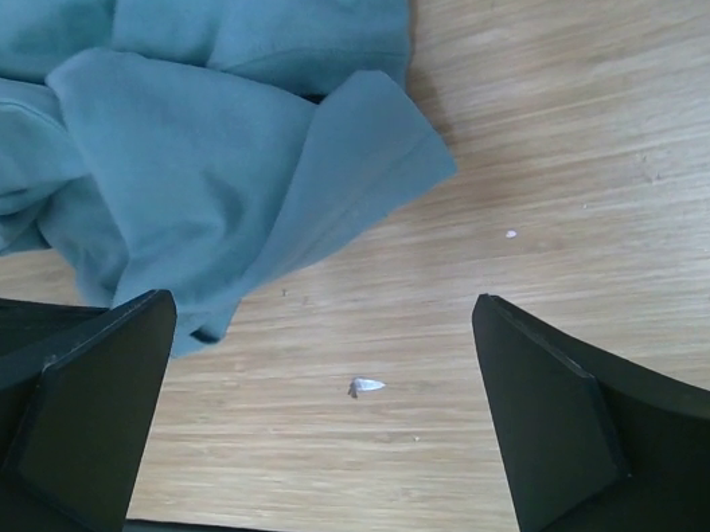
> In this image, which is closer: the surface at (328, 524) or the surface at (62, 399)?
The surface at (62, 399) is closer to the camera.
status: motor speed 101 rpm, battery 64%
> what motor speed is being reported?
101 rpm
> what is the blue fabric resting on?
the crumpled blue fabric is lying on the wood-grain surface.
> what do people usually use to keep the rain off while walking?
an umbrella
> For my depth test, please say which of the surface at (176, 220) and the surface at (373, 349) is the farther object.
Looks like the surface at (373, 349).
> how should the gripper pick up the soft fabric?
pinch a raised fold between the fingers and lift it gently.
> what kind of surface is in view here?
it's a light brown surface with a wood grain look.
> Report the depth value at the surface at (355, 161).
18.4 centimetres or so.
> When you look at this picture and think about how far things are from the camera, which would you say is nearer, the small white scrap seen at (367, 387) or the surface at (542, 39)?
The surface at (542, 39) is closer.
